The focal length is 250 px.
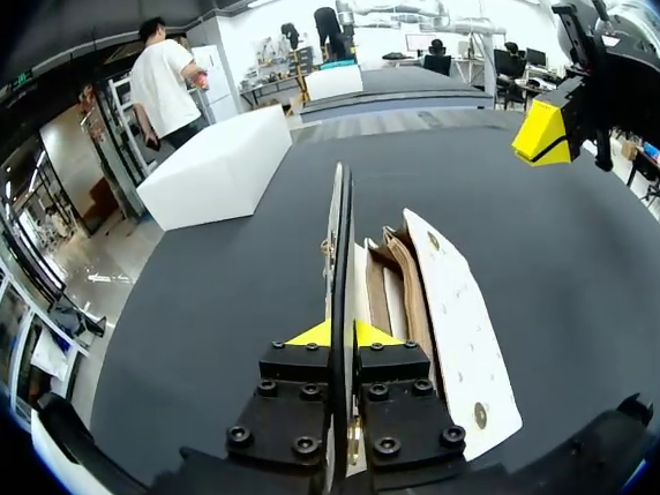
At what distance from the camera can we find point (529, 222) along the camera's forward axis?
0.31m

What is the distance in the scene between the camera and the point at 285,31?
3.52 meters

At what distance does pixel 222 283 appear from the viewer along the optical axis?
378mm

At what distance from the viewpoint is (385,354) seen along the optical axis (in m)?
0.08

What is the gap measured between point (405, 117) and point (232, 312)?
2.652ft

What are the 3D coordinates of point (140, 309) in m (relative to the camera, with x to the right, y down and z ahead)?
(-0.388, 0.131, 0.375)

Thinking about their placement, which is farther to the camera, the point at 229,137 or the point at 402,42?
the point at 402,42

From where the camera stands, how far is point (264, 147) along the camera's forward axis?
55.6cm

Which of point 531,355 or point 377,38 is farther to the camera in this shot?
point 377,38

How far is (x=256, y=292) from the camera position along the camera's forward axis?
0.35m

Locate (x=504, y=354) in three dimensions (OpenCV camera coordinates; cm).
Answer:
(18.8, 12.1, 19.8)

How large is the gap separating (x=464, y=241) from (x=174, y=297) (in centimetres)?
49.7

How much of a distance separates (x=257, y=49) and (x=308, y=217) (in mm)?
5917

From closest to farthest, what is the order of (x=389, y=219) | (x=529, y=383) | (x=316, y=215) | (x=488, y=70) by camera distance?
1. (x=529, y=383)
2. (x=389, y=219)
3. (x=316, y=215)
4. (x=488, y=70)

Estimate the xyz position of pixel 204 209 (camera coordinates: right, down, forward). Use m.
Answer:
(-0.284, -0.083, 0.496)

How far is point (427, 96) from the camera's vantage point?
3.141 feet

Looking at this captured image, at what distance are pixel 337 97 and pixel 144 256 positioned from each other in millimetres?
2399

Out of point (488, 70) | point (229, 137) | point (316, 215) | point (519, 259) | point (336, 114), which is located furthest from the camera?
point (488, 70)

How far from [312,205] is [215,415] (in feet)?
1.30

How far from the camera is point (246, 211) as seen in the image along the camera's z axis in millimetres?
492

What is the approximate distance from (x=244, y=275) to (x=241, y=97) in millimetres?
5538

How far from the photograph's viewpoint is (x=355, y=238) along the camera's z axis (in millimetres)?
380
